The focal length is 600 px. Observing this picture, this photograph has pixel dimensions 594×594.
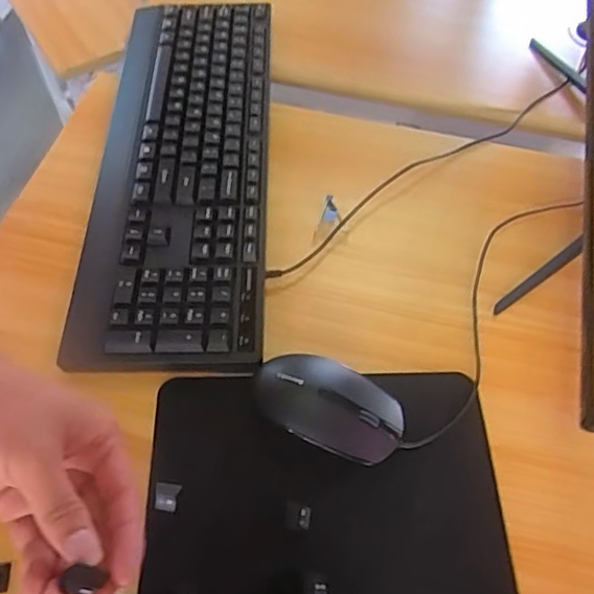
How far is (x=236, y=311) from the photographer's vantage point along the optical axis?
46.1 cm

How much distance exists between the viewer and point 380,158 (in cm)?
56.1

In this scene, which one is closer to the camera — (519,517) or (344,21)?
(519,517)

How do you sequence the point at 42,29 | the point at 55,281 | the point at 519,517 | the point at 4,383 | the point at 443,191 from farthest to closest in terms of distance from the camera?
the point at 42,29, the point at 443,191, the point at 55,281, the point at 519,517, the point at 4,383

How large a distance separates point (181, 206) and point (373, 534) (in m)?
0.30

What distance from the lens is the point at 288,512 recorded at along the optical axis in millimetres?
394

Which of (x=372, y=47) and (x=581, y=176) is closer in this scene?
(x=581, y=176)

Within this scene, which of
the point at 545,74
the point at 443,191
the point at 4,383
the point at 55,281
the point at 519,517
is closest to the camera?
the point at 4,383

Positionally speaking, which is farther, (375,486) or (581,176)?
(581,176)

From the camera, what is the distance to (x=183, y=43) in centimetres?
62.1

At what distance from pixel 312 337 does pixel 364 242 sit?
10.2 centimetres

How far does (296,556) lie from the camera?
1.256 feet

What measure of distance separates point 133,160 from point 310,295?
0.20 metres

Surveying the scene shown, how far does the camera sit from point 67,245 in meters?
0.52

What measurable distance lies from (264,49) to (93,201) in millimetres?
238

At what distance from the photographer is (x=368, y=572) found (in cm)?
38.5

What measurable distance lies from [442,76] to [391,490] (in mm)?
453

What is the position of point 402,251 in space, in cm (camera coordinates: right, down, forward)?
(9.1, -3.9, 51.9)

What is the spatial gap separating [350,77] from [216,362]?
0.37m

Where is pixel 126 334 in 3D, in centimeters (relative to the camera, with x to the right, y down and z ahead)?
(-12.7, 2.7, 44.4)

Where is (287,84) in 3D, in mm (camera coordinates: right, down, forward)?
(-11, -232, 653)

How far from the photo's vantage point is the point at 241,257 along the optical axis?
1.590ft

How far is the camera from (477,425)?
43.8cm
